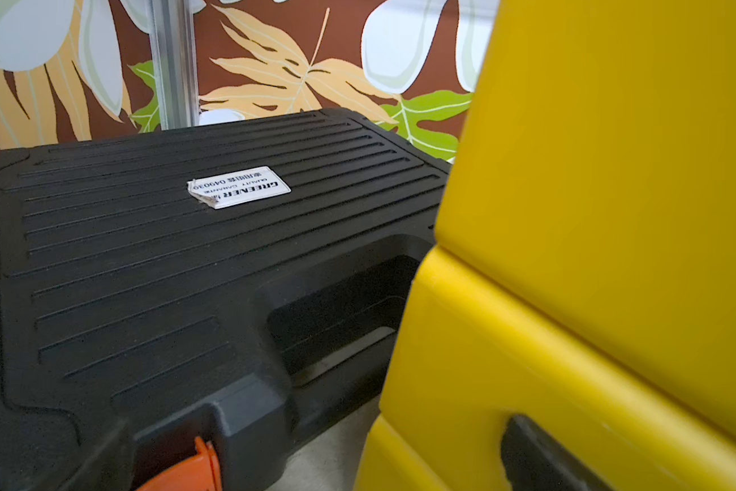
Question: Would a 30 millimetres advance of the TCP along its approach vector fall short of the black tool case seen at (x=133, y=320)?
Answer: yes

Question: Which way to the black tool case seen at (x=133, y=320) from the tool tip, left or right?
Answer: left

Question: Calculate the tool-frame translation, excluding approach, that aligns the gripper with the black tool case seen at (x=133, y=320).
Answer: left by 84 millimetres, then down by 22 millimetres

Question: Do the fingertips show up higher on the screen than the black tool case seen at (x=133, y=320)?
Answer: no

